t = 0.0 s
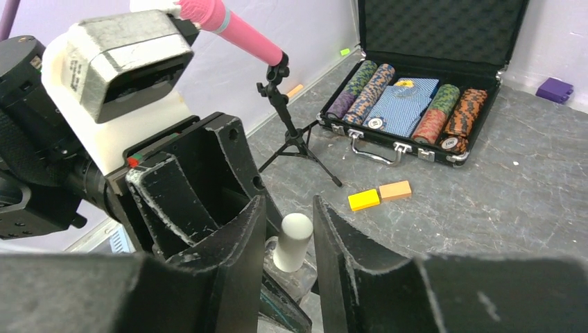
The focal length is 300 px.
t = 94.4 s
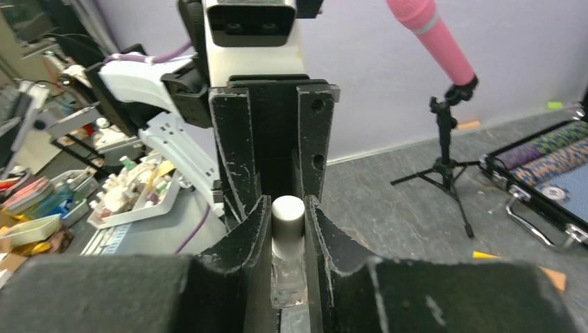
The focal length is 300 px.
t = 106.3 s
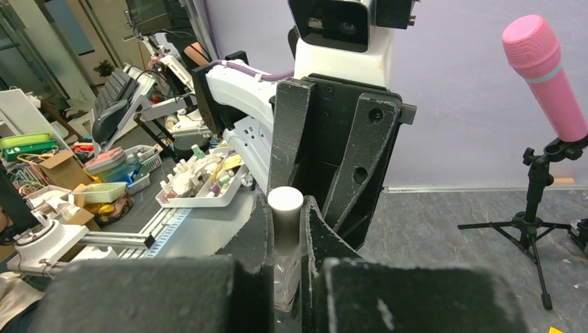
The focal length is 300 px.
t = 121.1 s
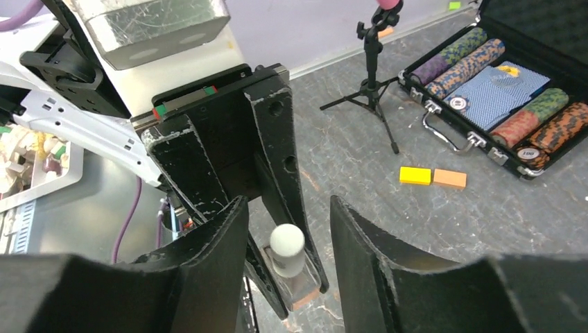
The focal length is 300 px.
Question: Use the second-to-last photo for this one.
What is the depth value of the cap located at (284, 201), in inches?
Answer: 5.1

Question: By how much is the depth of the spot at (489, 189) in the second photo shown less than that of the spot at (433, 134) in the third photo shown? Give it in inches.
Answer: 6.2

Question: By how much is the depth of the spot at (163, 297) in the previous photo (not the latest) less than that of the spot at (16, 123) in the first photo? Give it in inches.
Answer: 5.1

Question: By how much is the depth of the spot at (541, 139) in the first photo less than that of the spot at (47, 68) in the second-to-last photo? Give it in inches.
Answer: 149.6

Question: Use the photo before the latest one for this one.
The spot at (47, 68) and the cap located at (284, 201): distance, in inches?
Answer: 222.7

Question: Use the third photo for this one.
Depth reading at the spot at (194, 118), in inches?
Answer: 55.4

